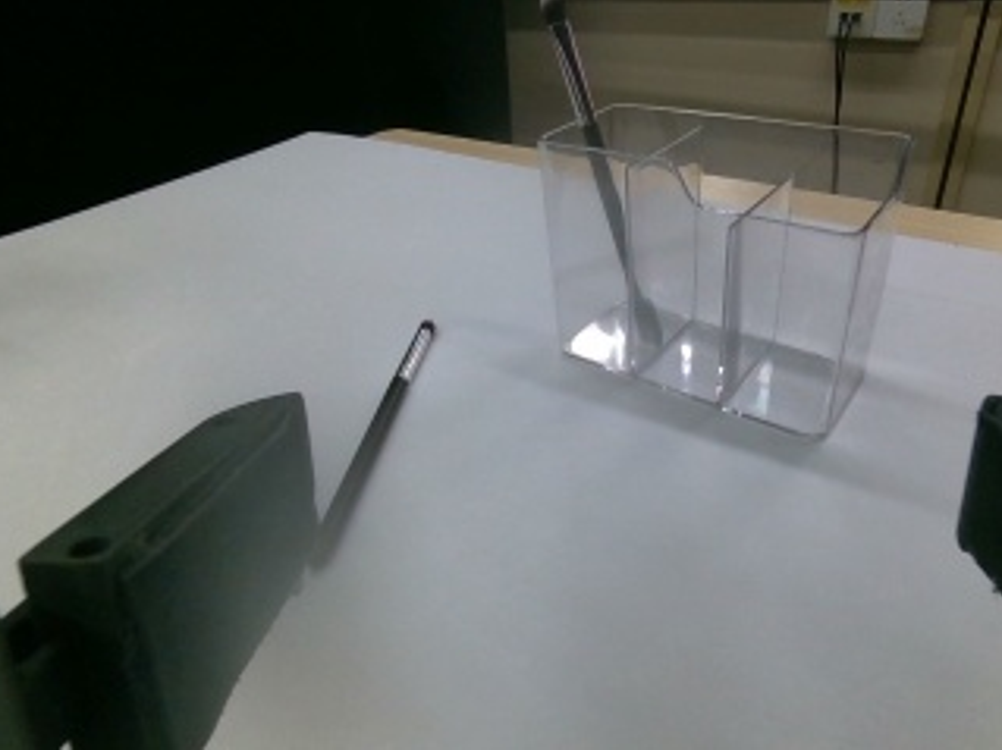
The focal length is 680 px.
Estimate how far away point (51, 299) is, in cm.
40.7
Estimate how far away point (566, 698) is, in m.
0.184
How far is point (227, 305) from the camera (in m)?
0.384
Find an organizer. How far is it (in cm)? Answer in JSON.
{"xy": [689, 221], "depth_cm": 24.2}
